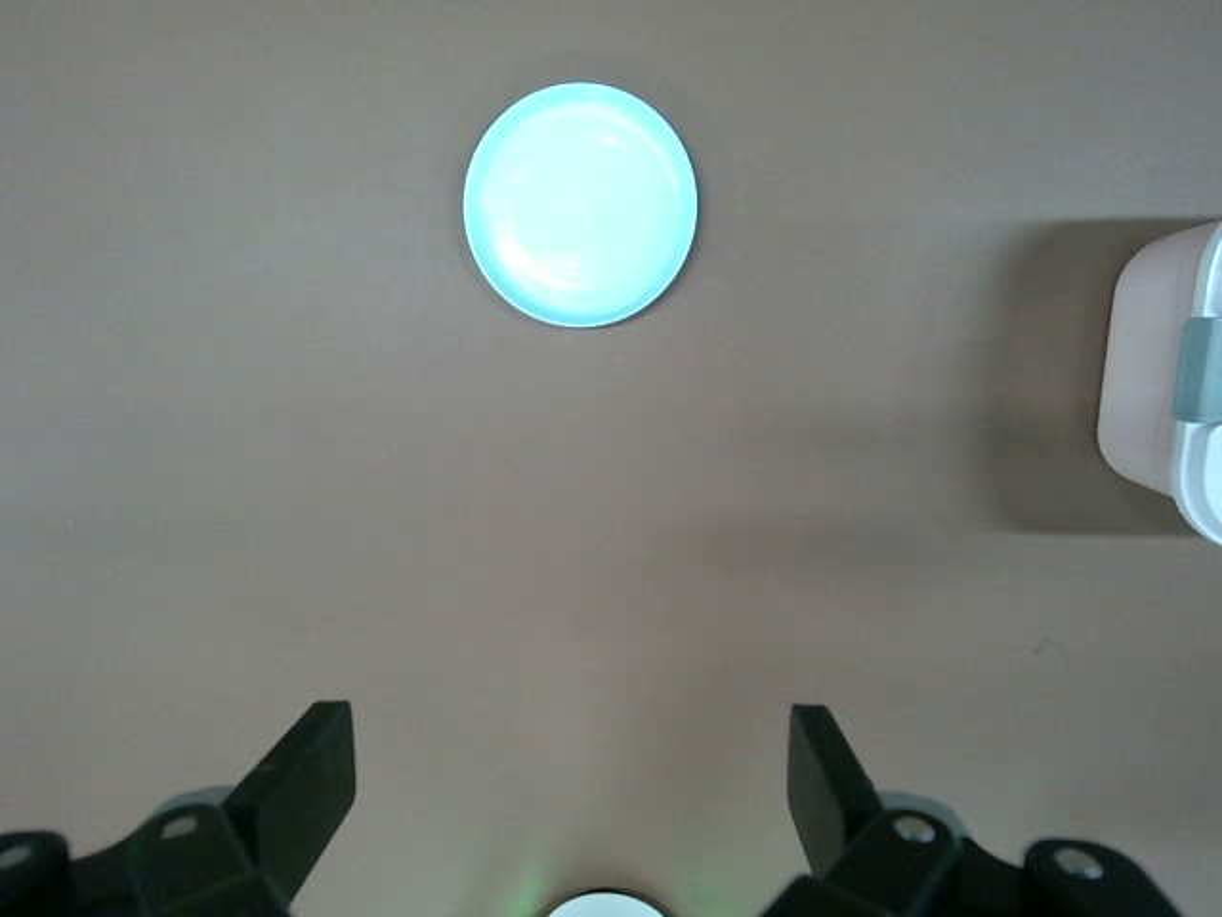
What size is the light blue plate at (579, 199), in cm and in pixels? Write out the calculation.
Actual span ≈ 18.5 cm
Opposite edges: (580, 85), (580, 325)
Span in pixels = 325 - 85 = 240 px
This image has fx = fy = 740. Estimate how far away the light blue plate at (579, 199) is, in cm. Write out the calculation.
Distance = focal length * actual span / span in pixels = 740 * 18.5 / 240 = 57.0 cm
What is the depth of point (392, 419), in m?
0.64
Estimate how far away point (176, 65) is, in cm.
59.6
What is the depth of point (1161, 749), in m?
0.66
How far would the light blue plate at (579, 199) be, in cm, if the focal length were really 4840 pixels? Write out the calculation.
Distance = focal length * actual span / span in pixels = 4840 * 18.5 / 240 = 373.1 cm
